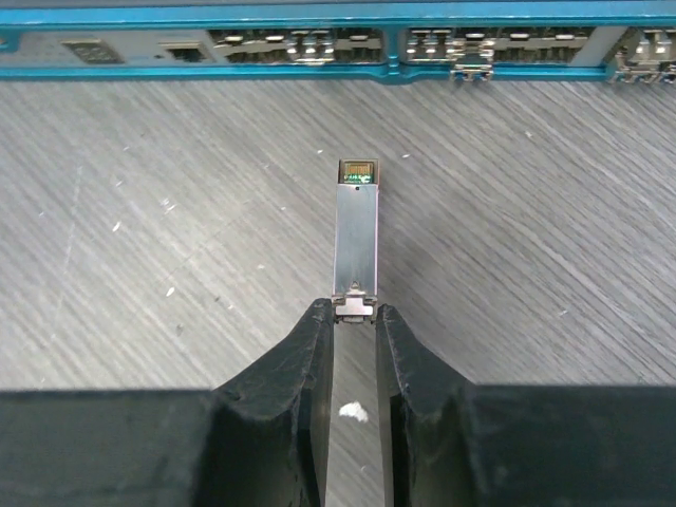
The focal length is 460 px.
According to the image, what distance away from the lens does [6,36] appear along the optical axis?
158 mm

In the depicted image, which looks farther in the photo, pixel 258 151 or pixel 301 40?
pixel 258 151

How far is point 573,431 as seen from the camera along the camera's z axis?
1.22 inches

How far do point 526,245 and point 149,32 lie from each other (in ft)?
0.474

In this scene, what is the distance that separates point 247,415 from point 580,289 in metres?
0.148

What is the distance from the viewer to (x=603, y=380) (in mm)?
151

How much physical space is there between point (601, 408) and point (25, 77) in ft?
0.764

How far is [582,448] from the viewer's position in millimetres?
30

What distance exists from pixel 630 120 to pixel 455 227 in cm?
7.5

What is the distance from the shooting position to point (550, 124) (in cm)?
16.4

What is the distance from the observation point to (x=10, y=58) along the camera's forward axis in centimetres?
17.9

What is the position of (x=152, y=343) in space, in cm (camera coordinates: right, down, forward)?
(-7.0, 3.4, 17.6)

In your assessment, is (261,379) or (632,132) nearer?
(261,379)

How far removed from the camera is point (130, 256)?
0.596ft

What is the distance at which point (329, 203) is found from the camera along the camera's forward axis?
0.173 metres

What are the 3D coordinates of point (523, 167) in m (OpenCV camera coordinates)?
(0.068, -0.032, 0.164)

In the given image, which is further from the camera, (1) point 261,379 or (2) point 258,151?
(2) point 258,151
